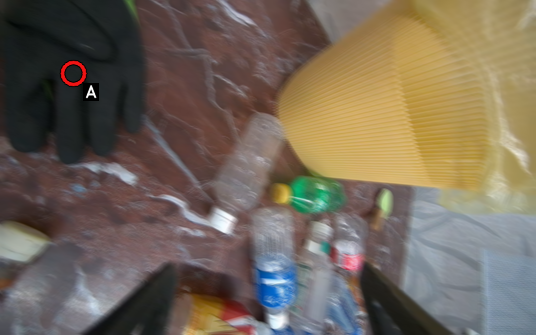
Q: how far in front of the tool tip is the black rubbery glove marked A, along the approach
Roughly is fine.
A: roughly 5 inches
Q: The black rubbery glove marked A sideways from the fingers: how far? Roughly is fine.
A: left by 7 inches
